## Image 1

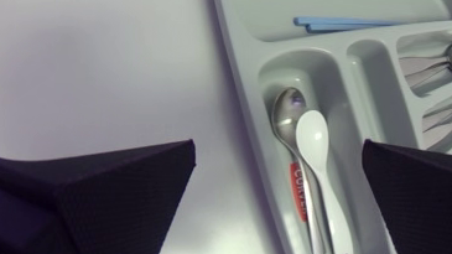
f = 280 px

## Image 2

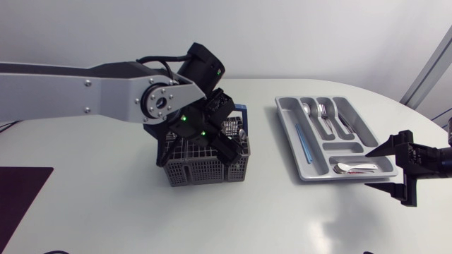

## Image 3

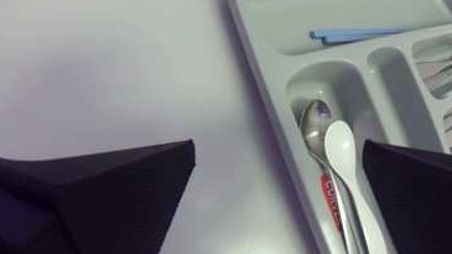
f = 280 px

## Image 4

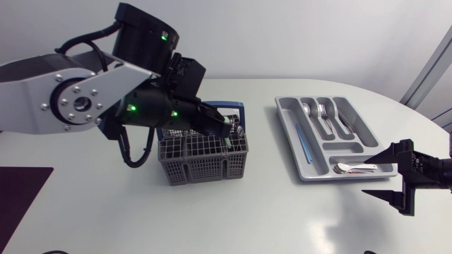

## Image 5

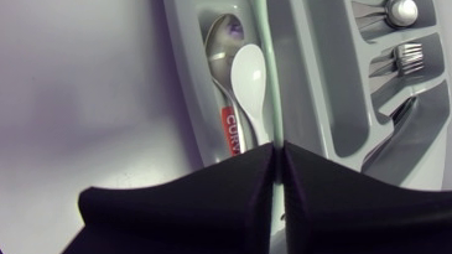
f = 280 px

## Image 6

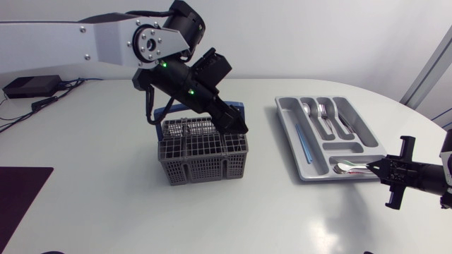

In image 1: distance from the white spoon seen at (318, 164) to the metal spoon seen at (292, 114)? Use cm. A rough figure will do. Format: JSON {"answer_cm": 4}
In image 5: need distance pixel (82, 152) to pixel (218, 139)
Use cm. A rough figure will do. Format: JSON {"answer_cm": 7}
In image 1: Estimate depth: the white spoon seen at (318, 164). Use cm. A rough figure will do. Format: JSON {"answer_cm": 19}
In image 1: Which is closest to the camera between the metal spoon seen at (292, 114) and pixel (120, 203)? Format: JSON {"answer": "pixel (120, 203)"}
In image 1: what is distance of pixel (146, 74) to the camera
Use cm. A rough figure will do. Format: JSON {"answer_cm": 18}
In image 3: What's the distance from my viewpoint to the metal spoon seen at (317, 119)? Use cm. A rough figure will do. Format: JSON {"answer_cm": 18}
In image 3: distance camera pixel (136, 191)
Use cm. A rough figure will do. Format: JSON {"answer_cm": 7}
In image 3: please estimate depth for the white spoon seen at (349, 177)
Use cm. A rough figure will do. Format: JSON {"answer_cm": 19}
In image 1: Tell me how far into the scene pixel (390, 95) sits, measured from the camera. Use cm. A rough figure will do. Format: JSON {"answer_cm": 19}
